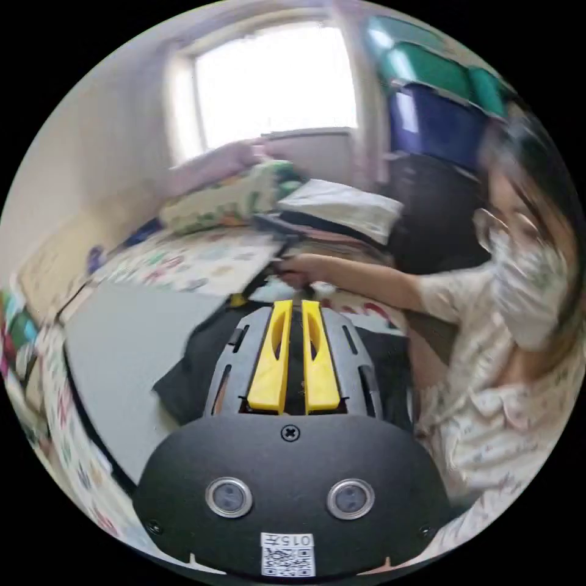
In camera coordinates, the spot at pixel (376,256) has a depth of 0.57 m.
